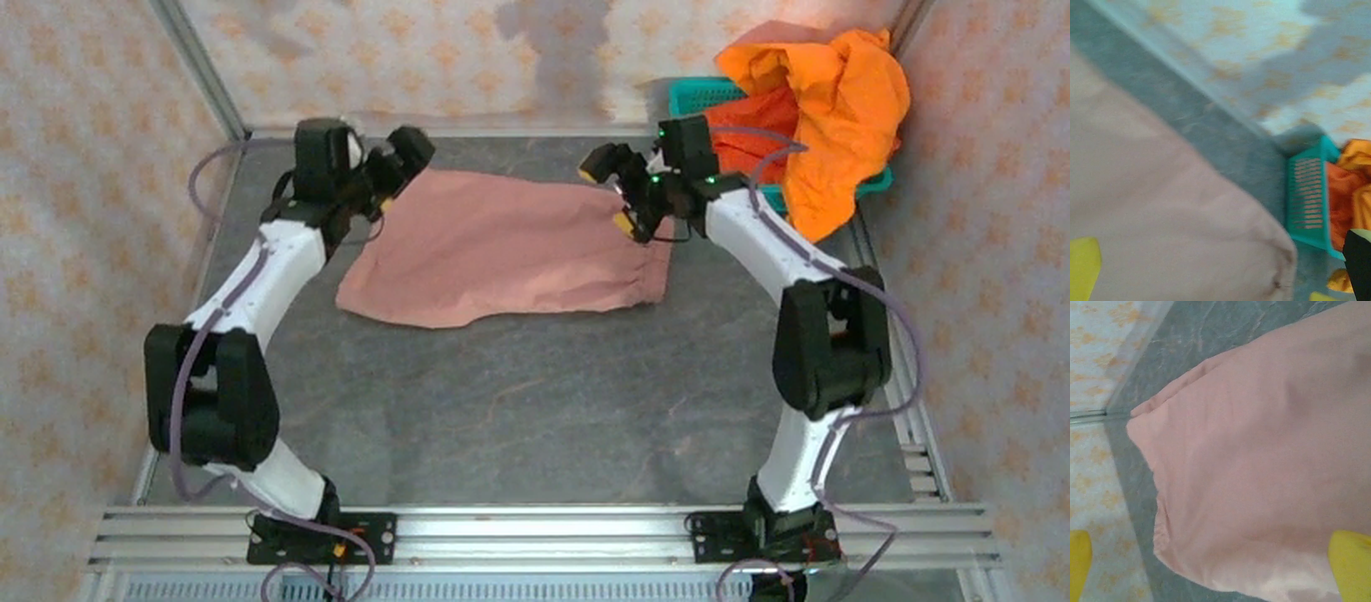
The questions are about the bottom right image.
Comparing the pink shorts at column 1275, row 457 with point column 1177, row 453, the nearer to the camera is the pink shorts at column 1275, row 457.
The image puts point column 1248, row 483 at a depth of 11 in.
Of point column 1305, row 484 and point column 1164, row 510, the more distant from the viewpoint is point column 1164, row 510.
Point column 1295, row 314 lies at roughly 9 in from the camera.
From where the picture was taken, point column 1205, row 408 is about 11 in away.
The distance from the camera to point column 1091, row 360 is 19 in.
